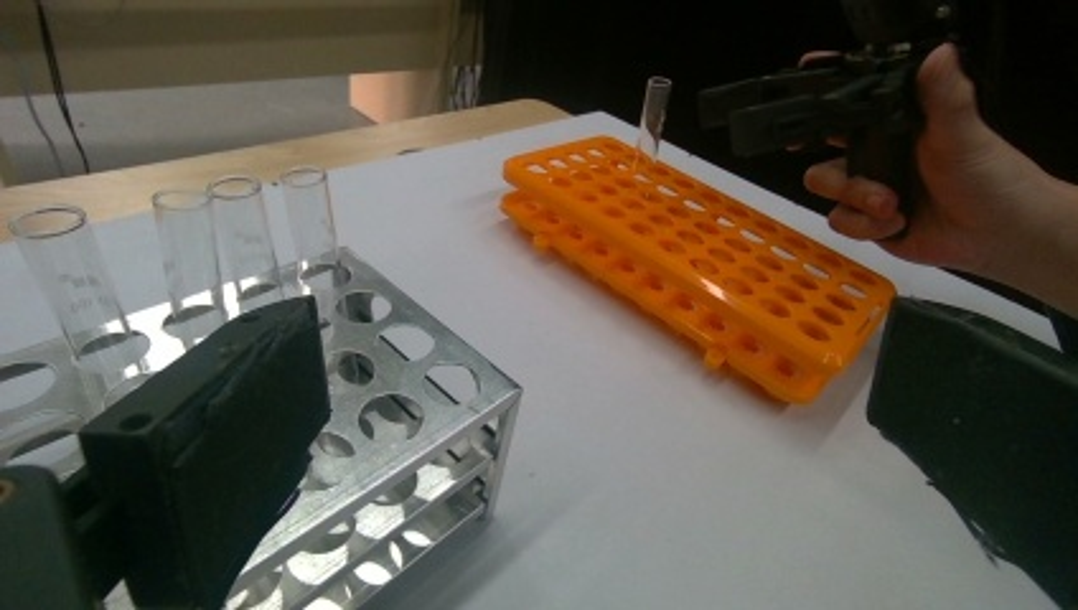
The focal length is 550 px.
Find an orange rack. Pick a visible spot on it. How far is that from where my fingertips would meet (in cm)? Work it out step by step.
Where the fingertips would meet: pixel (587, 314), depth ~ 11.2 cm
Orange rack: pixel (769, 298), depth ~ 30.2 cm
Ahead = object depth - fingertip depth = 30.2 - 11.2 = 19.0 cm
Right of the fingertips ~ 11.6 cm
Down from the fingertips ~ -0.6 cm
Total distance = sqrt(ahead**2 + right**2 + down**2) = sqrt(19.0**2 + 11.6**2 + (-0.6)**2) = 22.3 cm
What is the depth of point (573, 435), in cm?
26.5
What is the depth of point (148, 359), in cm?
16.1
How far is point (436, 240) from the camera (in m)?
0.375
